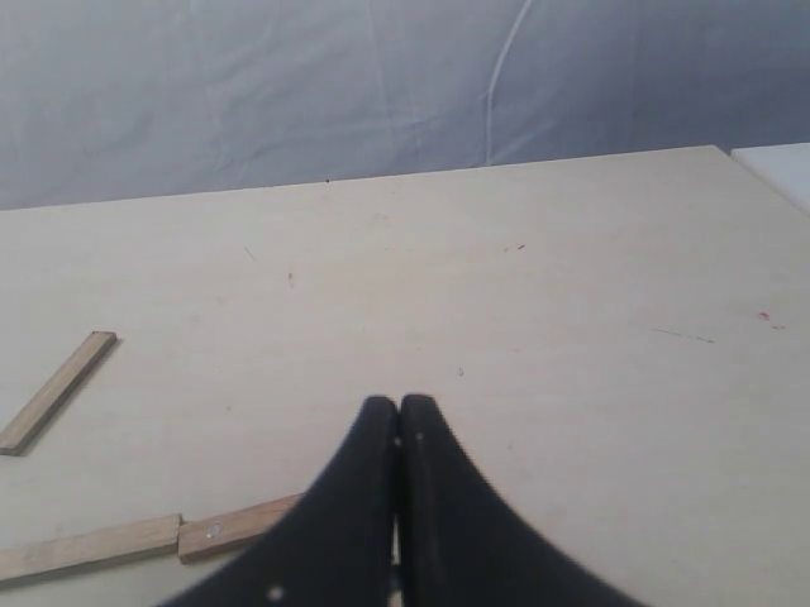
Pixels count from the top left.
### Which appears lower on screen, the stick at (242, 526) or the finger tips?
the stick at (242, 526)

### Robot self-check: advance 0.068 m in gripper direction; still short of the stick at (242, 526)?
yes

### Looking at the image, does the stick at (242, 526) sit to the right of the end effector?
no

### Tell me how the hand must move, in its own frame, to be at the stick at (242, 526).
0.079 m to the left; 0.157 m down; 0.153 m forward

